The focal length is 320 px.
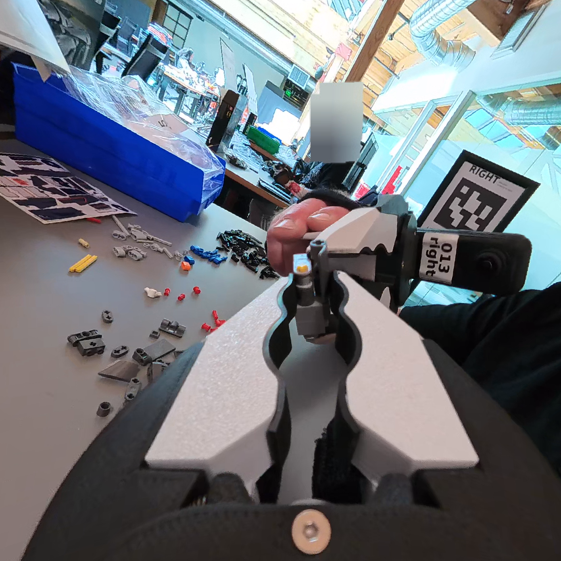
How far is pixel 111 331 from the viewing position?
0.308m

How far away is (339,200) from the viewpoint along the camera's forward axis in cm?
26.3

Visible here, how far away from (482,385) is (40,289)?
0.482 metres

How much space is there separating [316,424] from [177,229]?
1.320 ft

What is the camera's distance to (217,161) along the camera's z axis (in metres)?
0.716

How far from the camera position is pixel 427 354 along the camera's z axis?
0.083 m

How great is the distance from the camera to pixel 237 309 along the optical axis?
1.462 feet

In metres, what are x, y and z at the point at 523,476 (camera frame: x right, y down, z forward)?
(0.046, 0.037, 0.052)

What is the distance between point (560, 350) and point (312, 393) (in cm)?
28.4

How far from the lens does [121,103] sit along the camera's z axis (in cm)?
62.4

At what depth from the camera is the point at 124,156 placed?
0.558 metres

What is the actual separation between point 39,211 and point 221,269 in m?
0.226

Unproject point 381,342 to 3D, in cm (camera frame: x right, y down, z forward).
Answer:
(3.0, 1.8, 8.9)

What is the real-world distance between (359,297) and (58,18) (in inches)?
28.54

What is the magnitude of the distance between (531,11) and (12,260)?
191.09 inches

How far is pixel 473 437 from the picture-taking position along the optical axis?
60 mm

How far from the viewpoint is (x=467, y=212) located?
3.137 feet

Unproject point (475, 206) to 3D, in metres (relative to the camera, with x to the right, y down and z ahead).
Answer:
(0.601, -0.223, 0.940)
